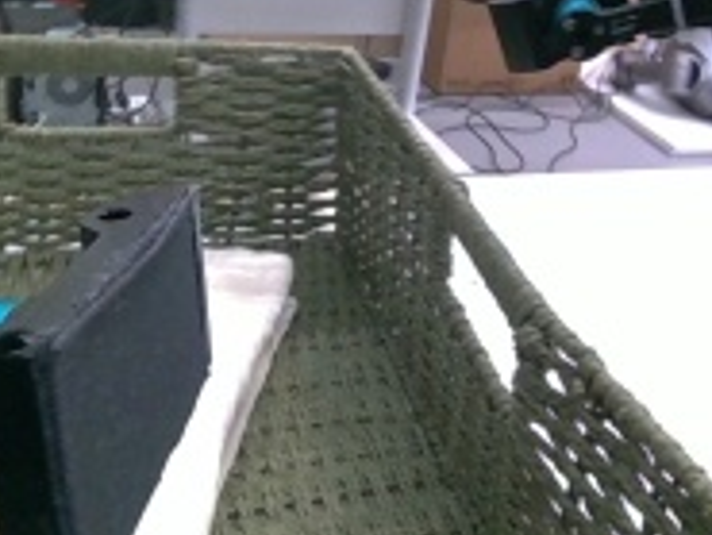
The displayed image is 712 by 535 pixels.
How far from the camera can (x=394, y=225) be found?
0.383 meters

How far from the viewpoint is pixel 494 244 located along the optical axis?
27.8 cm

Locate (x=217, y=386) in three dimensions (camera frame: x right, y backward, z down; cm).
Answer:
(-5.4, -34.1, 4.7)

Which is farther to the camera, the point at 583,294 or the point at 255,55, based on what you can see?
the point at 583,294

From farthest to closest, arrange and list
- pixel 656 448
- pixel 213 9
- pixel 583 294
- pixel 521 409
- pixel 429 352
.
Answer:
pixel 213 9
pixel 583 294
pixel 429 352
pixel 521 409
pixel 656 448

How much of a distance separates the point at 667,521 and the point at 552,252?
1.089 feet

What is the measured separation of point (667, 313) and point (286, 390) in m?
0.233

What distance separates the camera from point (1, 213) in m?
0.432

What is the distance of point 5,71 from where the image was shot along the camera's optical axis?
15.47 inches

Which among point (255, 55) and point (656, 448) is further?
point (255, 55)

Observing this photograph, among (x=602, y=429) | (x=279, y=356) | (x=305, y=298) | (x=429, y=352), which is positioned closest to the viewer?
(x=602, y=429)

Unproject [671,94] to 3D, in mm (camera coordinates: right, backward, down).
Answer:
(1050, -2665, -574)

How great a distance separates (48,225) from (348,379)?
0.178 meters

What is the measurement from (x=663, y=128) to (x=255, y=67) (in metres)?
2.376

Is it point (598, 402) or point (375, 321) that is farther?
point (375, 321)

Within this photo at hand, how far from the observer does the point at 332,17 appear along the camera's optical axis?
2.033 m

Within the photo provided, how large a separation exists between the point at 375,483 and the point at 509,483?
0.071 metres

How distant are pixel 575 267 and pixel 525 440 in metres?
0.260

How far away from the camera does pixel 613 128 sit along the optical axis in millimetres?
2581

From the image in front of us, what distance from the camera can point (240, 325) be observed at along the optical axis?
38.1cm

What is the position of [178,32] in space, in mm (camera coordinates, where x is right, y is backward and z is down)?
(-404, -1923, -542)

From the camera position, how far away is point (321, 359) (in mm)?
400

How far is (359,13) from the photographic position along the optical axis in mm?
2054
